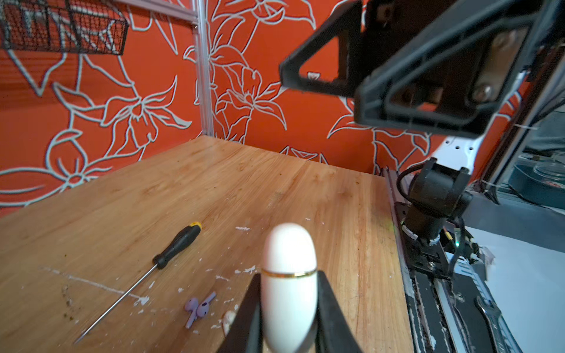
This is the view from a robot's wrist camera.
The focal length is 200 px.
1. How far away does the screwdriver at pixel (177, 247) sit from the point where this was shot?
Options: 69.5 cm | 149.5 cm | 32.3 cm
32.3 cm
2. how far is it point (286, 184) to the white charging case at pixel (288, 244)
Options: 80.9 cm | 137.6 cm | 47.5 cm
47.5 cm
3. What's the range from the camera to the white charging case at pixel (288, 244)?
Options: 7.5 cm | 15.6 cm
7.5 cm
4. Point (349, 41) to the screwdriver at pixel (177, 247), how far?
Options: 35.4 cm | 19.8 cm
35.4 cm
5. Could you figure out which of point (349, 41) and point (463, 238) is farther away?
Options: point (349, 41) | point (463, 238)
point (463, 238)
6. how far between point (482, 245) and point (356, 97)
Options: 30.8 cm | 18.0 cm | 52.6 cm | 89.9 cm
52.6 cm
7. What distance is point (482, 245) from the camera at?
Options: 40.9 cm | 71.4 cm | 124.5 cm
40.9 cm
